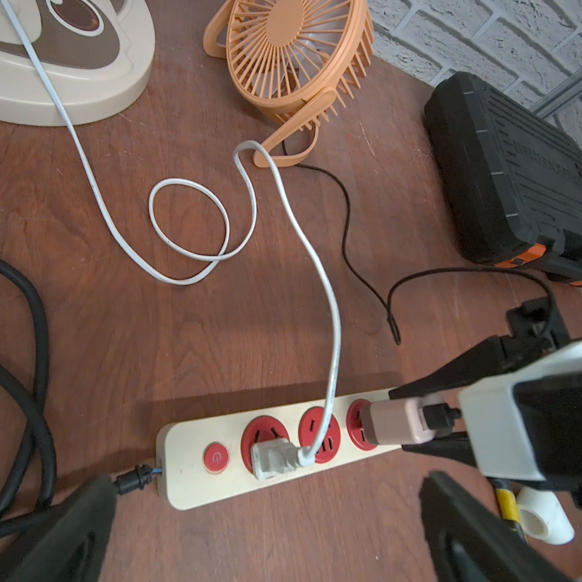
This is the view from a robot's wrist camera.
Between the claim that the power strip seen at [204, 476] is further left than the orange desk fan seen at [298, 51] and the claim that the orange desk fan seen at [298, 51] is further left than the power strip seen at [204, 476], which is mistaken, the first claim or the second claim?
The second claim
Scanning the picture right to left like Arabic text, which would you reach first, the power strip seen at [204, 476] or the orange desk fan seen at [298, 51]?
The orange desk fan
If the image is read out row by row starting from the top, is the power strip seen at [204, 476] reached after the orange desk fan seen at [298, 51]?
Yes
